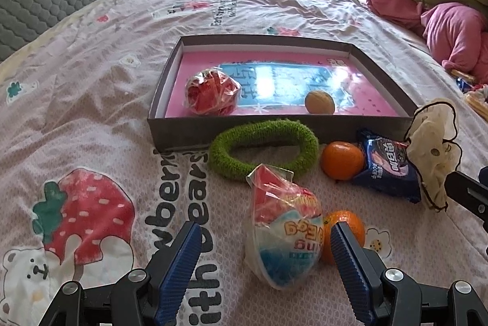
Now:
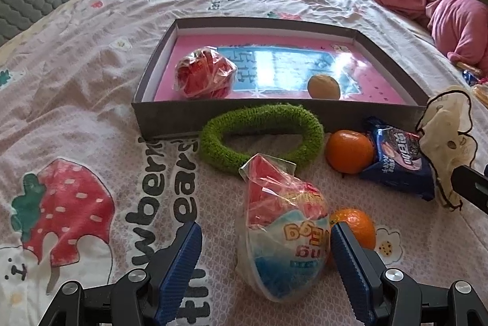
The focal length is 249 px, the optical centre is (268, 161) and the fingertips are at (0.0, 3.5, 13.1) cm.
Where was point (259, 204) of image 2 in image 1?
[264, 206]
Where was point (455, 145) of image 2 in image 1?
[439, 152]
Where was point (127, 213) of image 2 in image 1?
[146, 217]
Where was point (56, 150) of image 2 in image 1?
[76, 160]
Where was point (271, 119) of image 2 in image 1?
[272, 133]
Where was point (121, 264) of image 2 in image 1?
[142, 261]
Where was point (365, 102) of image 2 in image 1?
[357, 116]
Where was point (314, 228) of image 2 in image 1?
[309, 225]
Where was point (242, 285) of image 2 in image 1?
[249, 277]
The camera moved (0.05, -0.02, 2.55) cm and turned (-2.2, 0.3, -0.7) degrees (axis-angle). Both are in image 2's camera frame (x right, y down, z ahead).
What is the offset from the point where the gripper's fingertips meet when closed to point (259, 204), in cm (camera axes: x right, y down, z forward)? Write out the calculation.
In image 1: (264, 206)
Lens distortion: small
With the camera's turn undone = (264, 206) rotated by (2.2, -0.3, 0.7) degrees = (262, 196)
Disparity in y = 196 - 204 = -8 px, too small to triangulate
Depth by eye ≈ 11.8 cm
Right of the camera = (x - centre x) × depth / focal length = (259 - 268) × 11.8 / 249 = -0.4 cm
Down from the camera = (y - centre y) × depth / focal length = (204 - 161) × 11.8 / 249 = 2.0 cm
Offset = (right, down, depth) - fingertips = (-0.4, 2.0, 11.8) - (0.0, 3.5, 13.1) = (-0.4, -1.5, -1.3) cm
Between the fingers? maybe
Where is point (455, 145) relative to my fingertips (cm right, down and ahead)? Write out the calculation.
In image 1: (439, 152)
Lens distortion: too large to triangulate
Depth by eye ≈ 15.8 cm
Right of the camera ≈ 15.0 cm
Down from the camera ≈ -1.3 cm
Offset = (right, down, depth) - fingertips = (15.0, -1.3, 15.8) - (0.0, 3.5, 13.1) = (15.0, -4.8, 2.7) cm
Between the fingers? no
